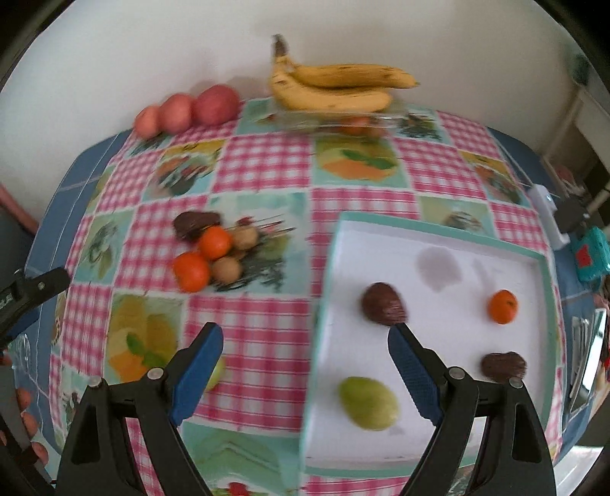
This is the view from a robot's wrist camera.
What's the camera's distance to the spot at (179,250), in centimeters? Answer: 24.2 centimeters
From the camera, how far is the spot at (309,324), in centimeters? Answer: 20.6 centimeters
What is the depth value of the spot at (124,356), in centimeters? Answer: 19.3 centimeters
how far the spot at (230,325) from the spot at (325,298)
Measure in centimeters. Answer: 9.5 centimeters
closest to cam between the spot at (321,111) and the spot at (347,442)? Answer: The spot at (347,442)
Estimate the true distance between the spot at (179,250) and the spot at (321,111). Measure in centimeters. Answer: 23.7 centimeters
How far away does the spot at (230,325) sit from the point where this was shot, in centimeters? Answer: 20.8 centimeters
